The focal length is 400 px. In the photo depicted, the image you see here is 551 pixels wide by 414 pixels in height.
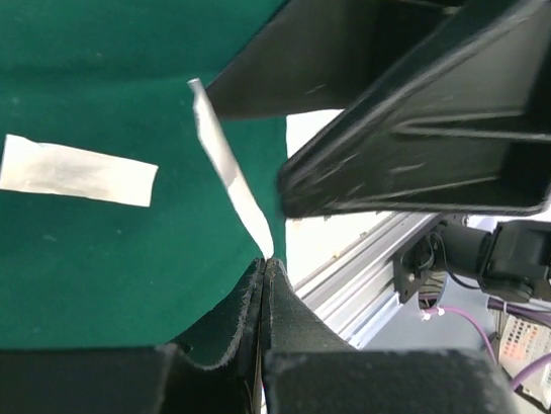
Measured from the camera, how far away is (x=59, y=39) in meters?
0.175

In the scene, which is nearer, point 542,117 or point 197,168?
point 542,117

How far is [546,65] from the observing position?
0.101 metres

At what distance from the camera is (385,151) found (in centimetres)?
10.1

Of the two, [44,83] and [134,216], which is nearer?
[44,83]

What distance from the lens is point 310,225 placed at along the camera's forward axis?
0.331m

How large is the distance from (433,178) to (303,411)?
0.094m

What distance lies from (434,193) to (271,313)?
0.189 ft

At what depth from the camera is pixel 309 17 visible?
0.159 meters

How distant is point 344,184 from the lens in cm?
10.2

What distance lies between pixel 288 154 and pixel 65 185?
15.6 centimetres

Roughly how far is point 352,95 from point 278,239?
0.468ft

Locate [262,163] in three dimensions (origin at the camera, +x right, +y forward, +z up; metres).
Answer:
(-0.009, 0.275, 0.030)

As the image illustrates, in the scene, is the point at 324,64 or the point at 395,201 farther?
the point at 324,64

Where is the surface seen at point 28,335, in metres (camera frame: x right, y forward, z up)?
(-0.116, 0.190, -0.060)

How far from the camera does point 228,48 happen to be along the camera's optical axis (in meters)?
0.237

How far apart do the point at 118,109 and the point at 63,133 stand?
2.9cm

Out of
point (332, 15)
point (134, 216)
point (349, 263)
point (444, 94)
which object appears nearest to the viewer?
point (444, 94)

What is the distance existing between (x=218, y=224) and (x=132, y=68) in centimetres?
10.6

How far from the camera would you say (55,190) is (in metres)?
0.186

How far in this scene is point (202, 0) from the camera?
8.65 inches

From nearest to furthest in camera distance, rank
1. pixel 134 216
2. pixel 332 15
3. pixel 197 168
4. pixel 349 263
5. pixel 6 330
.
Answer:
pixel 332 15 → pixel 6 330 → pixel 134 216 → pixel 197 168 → pixel 349 263

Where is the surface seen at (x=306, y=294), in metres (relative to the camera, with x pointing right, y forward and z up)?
(0.028, 0.345, -0.076)
